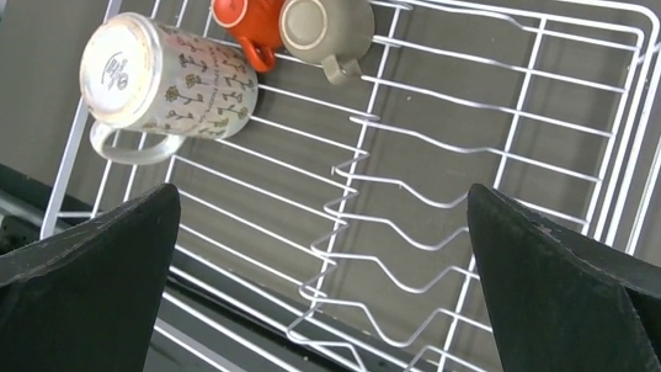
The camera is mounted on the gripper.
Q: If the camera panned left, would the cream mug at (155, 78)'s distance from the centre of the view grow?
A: no
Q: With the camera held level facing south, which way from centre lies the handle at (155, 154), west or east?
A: east
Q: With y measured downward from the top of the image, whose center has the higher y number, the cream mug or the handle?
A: the handle
